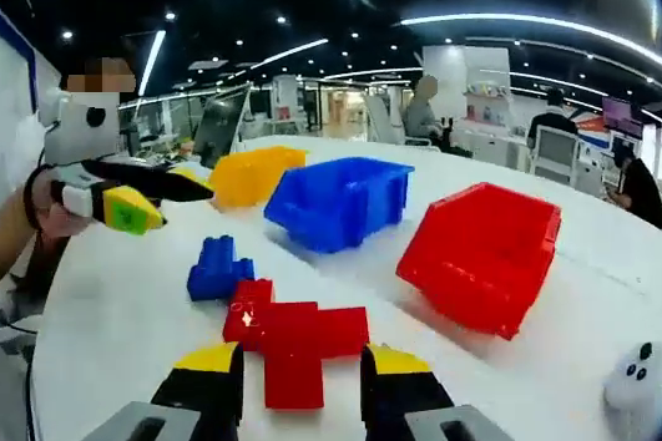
Query: Which way should the blue block at (x=213, y=278) slide to get farther from the centre of the photo, right or left?
Result: Left
Query: If the blue block at (x=213, y=278) were slid sideways to the farther side edge of the photo, which edge would it reach, right or left?
Result: Right
